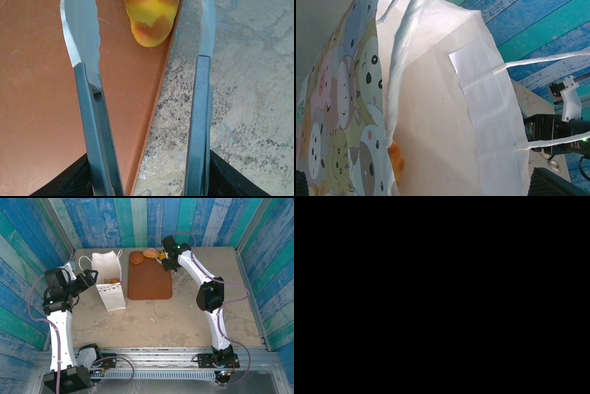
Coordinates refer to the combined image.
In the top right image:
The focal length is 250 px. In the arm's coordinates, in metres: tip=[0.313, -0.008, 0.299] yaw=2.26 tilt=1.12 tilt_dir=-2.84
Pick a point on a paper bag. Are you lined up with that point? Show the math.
Paper bag: pixel (453, 153)
Going straight down, the gripper lands at: (379, 192)
Gap right in the picture ~ 0.122 m
Gap up in the picture ~ 0.056 m
Picture right, in the arm's axes = (cos(yaw), sin(yaw)) = (cos(2.26), sin(2.26)) = (-0.636, 0.772)
Picture up, in the arm's axes = (-sin(yaw), cos(yaw)) = (-0.772, -0.636)
Move = gap right * picture right + gap up * picture up = 0.122 * (-0.636, 0.772) + 0.056 * (-0.772, -0.636) = (-0.121, 0.059) m
New position = tip + move = (0.313, -0.008) + (-0.121, 0.059) = (0.192, 0.051) m
Length of the move = sqrt((-0.121)**2 + 0.059**2) = 0.135 m
Lined up (within 0.02 m)? 0.135 >= 0.02, so no
